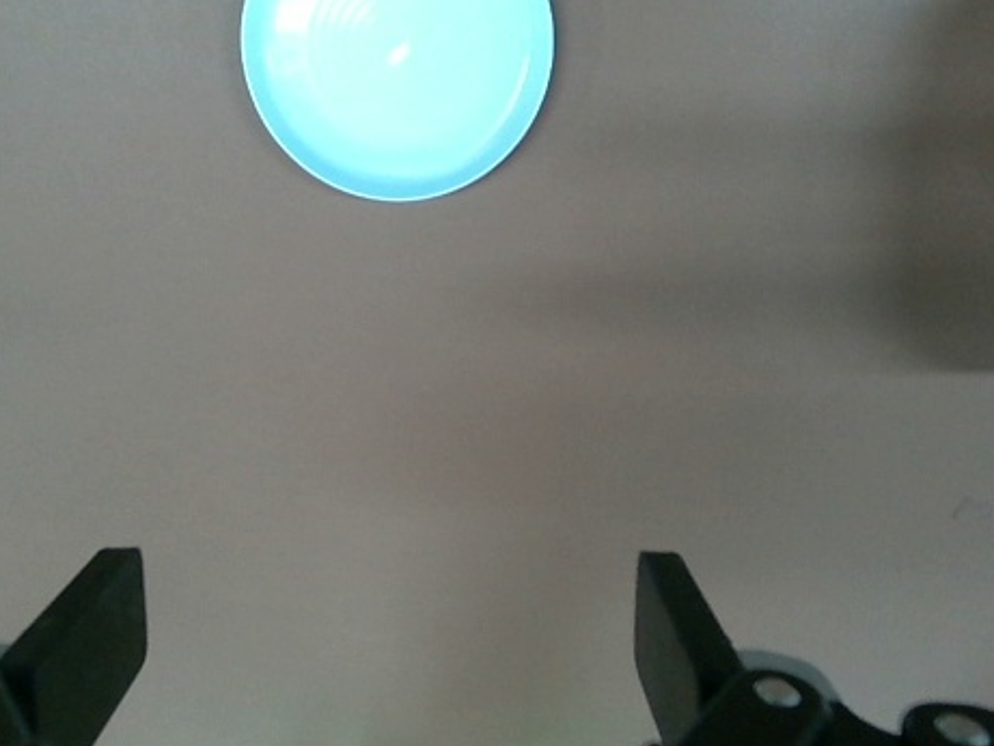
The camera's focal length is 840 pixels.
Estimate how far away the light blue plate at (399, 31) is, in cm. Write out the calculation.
True size ≈ 18.7 cm
Edge pixels: (242, 38), (553, 38)
Size in the image = 553 - 242 = 311 px
Depth = focal length · true size / size in the image = 840 · 18.7 / 311 = 50.5 cm
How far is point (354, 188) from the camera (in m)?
0.52
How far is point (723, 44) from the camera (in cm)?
50.9
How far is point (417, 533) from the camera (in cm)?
60.2
